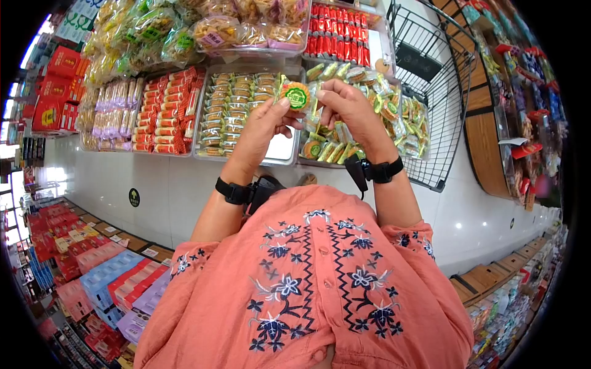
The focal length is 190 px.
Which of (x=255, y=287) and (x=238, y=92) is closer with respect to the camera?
(x=255, y=287)

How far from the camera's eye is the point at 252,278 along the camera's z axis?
0.573 feet

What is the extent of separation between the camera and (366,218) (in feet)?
0.951

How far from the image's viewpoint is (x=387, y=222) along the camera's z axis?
0.311 meters

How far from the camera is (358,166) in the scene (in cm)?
32.2

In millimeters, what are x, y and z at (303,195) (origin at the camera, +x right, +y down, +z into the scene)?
(35, 24, 364)

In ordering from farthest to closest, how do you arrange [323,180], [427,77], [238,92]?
[323,180] → [427,77] → [238,92]

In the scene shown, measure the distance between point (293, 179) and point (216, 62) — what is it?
0.905 metres

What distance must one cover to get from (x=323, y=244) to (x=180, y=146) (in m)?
0.498

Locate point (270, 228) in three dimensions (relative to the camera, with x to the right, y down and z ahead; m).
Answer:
(-0.022, 0.068, 0.274)

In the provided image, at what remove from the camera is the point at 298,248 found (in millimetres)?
220

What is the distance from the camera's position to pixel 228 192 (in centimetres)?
31.7

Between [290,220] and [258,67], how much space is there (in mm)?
481

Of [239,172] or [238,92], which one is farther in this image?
[238,92]

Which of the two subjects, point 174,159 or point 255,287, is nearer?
point 255,287

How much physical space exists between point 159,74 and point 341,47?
0.611 metres

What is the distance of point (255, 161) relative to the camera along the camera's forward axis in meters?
0.317

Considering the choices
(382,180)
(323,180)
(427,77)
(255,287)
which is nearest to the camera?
(255,287)

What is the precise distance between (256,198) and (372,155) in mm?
221

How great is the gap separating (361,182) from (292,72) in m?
0.402

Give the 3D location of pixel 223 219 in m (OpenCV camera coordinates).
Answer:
(-0.108, 0.064, 0.317)

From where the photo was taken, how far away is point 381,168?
28.7 centimetres

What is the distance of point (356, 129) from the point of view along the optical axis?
28.1 cm
